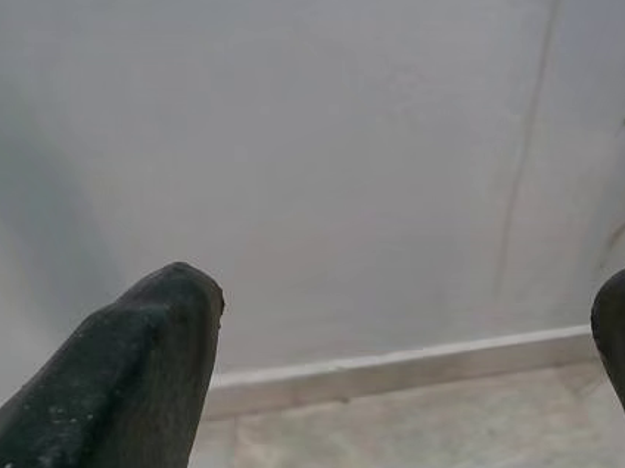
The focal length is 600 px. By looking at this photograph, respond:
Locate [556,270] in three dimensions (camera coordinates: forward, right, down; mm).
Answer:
(845, 358, 52)

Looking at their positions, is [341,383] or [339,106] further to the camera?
[341,383]

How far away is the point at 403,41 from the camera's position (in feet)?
1.96

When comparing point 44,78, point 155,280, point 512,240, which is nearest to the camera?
point 155,280

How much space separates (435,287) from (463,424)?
0.802 ft

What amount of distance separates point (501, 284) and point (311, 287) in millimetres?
281

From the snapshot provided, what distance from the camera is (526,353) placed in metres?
0.95

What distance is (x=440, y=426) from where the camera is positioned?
0.91m

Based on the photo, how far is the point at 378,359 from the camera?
0.91 meters

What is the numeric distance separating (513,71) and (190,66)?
331mm

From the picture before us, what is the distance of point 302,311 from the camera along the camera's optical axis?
0.82 m

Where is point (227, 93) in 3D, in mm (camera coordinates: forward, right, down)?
(610, -82, -138)

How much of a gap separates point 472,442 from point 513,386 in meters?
0.13

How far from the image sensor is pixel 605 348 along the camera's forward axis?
94 mm

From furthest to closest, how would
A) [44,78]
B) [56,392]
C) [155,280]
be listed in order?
[44,78] > [155,280] > [56,392]

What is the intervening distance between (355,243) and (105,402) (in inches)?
27.63

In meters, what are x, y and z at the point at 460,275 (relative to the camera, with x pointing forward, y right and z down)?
(0.825, 0.209, 0.059)

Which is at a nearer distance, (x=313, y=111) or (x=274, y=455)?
(x=313, y=111)

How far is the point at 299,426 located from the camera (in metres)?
0.92

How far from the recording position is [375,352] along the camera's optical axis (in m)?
0.91

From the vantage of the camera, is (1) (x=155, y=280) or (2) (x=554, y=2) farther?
(2) (x=554, y=2)

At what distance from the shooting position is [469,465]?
858 millimetres

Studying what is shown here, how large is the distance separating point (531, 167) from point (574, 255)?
0.618 ft
